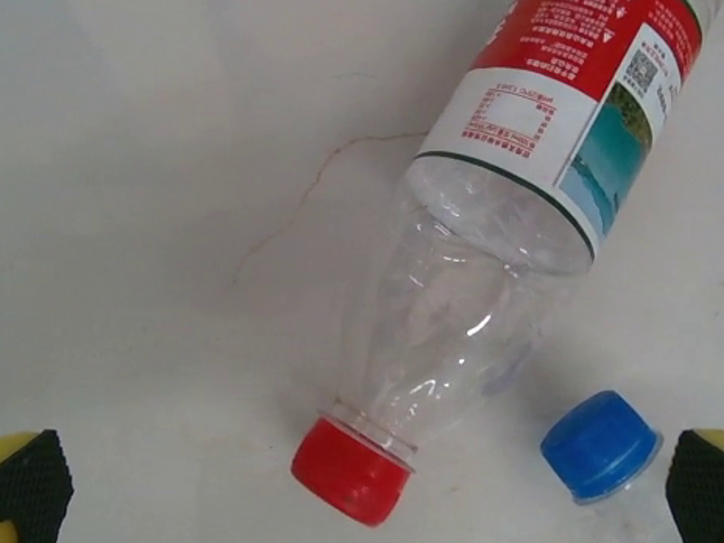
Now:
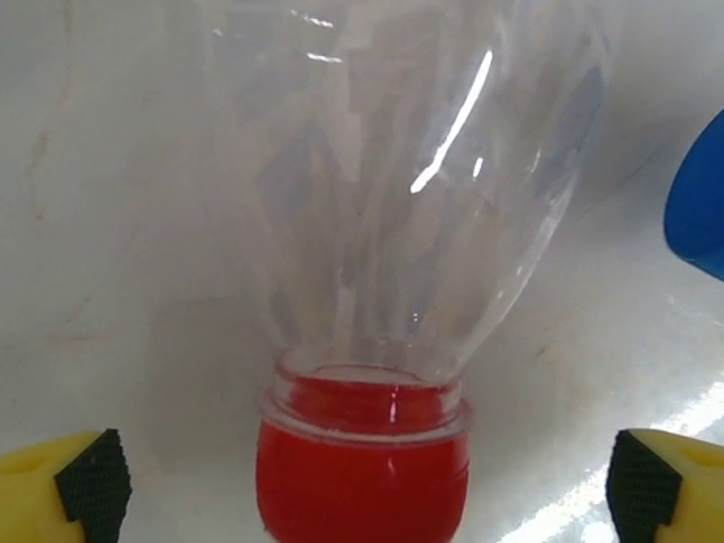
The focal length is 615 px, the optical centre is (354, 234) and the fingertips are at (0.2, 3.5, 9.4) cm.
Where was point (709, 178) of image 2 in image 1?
[567, 418]
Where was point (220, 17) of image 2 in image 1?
[395, 245]
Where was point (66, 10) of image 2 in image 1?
[305, 195]
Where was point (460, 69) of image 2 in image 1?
[474, 317]
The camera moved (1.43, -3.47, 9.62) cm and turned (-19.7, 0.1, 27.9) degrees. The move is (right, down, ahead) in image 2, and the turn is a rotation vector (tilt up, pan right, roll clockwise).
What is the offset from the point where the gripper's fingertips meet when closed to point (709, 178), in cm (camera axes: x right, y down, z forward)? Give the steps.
Match in image 1: (567, 418)
Lens distortion: small
Corrected for the turn = (567, 418) rotated by (19.7, -0.1, -27.9) degrees = (573, 91)
Shift in x = 573 - 709 = -136 px
Pixels from centre = 573 - 354 = 219 px
Depth = (focal length × move right - pixels from centre × move ahead) / shift = (615 × 1.43 - 219 × 9.62) / (-136) = (879.45 - 2106.78) / (-136) = -1227.33 / (-136) = 9.0 cm
Right of the camera = (x - centre x) × depth / focal length = (709 - 354) × 9.0 / 615 = 5.2 cm
Down from the camera = (y - centre y) × depth / focal length = (178 - 234) × 9.0 / 615 = -0.8 cm
Offset = (right, down, depth) - fingertips = (5.2, -0.8, 9.0) - (0.2, 3.5, 9.4) = (5.0, -4.3, -0.4) cm
Would closing now pinch that exact spot? no
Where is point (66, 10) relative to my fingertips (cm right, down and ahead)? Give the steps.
Match in image 1: (305, 195)
Lens distortion: small
Corrected for the turn = (305, 195) rotated by (19.7, -0.1, -27.9) degrees = (233, 9)
Shift in x = 233 - 66 = 167 px
Pixels from centre = 233 - 354 = -121 px
Depth = (focal length × move right - pixels from centre × move ahead) / shift = (615 × 1.43 - (-121) × 9.62) / 167 = (879.45 - (-1164.02)) / 167 = 2043.47 / 167 = 12.2 cm
Right of the camera = (x - centre x) × depth / focal length = (66 - 354) × 12.2 / 615 = -5.7 cm
Down from the camera = (y - centre y) × depth / focal length = (10 - 234) × 12.2 / 615 = -4.4 cm
Offset = (right, down, depth) - fingertips = (-5.7, -4.4, 12.2) - (0.2, 3.5, 9.4) = (-5.9, -7.9, 2.8) cm
Would closing now pinch that exact spot? no
